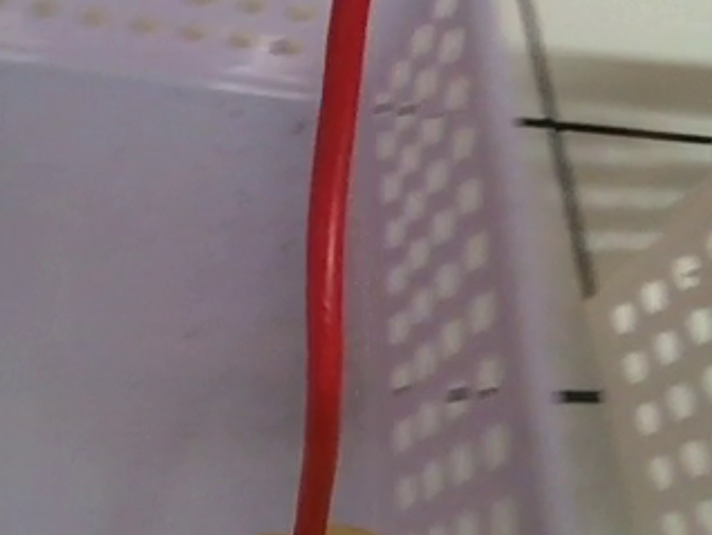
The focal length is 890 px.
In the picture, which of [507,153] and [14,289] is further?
[14,289]

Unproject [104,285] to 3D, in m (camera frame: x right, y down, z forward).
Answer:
(-0.069, 0.005, 0.237)

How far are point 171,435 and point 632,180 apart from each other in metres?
0.185

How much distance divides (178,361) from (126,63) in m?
0.093

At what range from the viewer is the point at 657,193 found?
12.45 inches

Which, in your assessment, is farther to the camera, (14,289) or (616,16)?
(616,16)

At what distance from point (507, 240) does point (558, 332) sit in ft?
0.322

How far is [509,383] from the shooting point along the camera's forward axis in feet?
0.590

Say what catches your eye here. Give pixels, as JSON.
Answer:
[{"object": "single red wire", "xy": [336, 229]}]

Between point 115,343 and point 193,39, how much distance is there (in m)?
0.093

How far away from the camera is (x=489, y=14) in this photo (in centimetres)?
21.6

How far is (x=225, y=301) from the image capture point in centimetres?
24.6

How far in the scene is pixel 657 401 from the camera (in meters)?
0.242

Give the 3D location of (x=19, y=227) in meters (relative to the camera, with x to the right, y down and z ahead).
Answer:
(-0.093, -0.011, 0.237)

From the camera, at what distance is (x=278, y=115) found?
27.7 centimetres

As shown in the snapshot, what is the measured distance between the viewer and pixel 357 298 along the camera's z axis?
0.260m

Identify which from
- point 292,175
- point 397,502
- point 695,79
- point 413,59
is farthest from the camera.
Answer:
point 695,79

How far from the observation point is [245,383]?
0.780 ft
